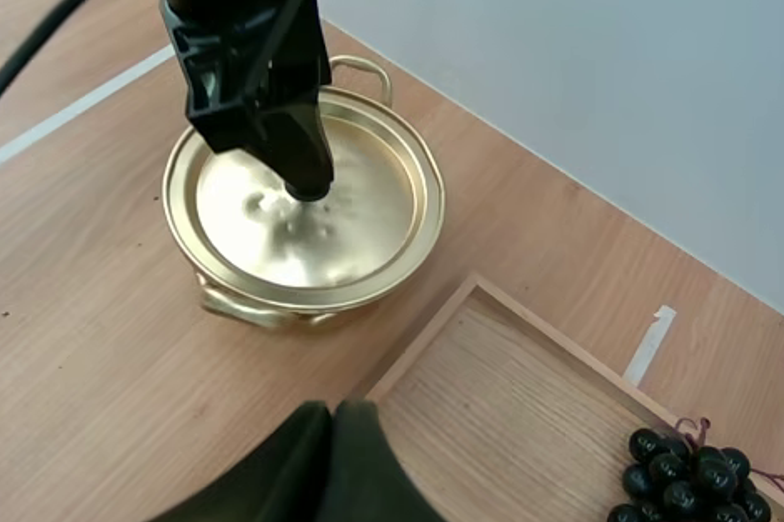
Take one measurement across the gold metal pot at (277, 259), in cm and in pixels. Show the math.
True size: about 16.5 cm
Edge pixels: (190, 260), (425, 144)
Size in the image = sqrt((425 - 190)^2 + (260 - 144)^2) = 262 px
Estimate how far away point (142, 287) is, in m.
0.422
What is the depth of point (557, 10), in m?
0.440
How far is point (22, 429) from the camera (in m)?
0.363
